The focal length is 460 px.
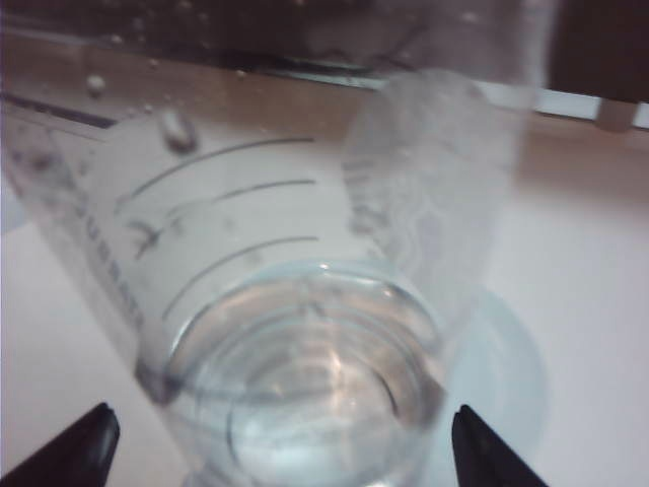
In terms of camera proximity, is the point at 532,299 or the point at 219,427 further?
the point at 532,299

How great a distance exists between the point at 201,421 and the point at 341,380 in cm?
4.9

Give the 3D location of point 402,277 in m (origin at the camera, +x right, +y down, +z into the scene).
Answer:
(0.032, 0.016, 0.208)

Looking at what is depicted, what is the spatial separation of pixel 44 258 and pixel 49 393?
0.087m

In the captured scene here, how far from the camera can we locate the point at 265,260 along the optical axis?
0.222 meters

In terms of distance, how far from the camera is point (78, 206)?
0.266 m

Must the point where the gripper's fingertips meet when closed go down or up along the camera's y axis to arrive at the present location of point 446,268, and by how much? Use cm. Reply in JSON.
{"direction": "up", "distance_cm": 2.5}

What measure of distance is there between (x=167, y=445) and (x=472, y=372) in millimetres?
107

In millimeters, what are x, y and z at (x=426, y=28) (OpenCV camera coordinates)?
(68, -151, 328)

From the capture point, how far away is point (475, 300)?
195 millimetres

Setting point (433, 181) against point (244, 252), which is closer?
point (244, 252)

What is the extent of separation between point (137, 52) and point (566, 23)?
0.389 m

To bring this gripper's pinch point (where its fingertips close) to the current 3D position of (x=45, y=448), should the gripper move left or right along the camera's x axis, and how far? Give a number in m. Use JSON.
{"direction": "left", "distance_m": 0.040}

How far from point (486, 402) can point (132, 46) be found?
18.41 inches

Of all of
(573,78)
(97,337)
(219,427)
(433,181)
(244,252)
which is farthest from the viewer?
(573,78)

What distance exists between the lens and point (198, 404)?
161 mm

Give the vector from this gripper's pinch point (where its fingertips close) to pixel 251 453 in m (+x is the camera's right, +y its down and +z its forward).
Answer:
(-0.016, 0.029, 0.051)

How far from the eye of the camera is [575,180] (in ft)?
0.876

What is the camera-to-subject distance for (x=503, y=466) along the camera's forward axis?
0.260 feet

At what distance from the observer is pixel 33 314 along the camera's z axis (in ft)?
0.652

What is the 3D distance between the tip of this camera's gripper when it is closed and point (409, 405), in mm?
74

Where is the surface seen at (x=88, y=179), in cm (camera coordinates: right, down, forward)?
(-15.2, -4.0, 29.1)

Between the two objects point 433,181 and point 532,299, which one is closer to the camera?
point 532,299

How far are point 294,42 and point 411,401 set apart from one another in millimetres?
316

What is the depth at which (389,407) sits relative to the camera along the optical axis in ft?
0.516

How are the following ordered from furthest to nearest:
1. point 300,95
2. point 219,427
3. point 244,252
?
1. point 300,95
2. point 244,252
3. point 219,427

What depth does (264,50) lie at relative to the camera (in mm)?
398
